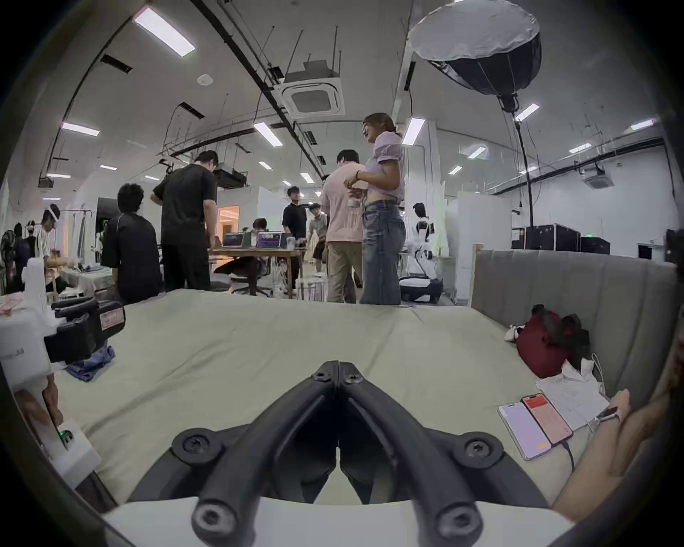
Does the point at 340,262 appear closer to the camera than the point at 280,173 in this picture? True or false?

true

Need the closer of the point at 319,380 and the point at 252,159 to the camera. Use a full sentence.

When the point at 319,380 and the point at 252,159 are compared by distance to the camera, the closer is the point at 319,380.

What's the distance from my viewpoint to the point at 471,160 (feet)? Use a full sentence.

The range from the camera to the point at 471,160 is 17.8 feet.

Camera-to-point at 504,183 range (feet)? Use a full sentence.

The camera is separated from the point at 504,183 by 17.8 feet.

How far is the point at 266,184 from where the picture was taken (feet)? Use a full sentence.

In this image, the depth of the point at 266,184 is roughly 23.1 feet.

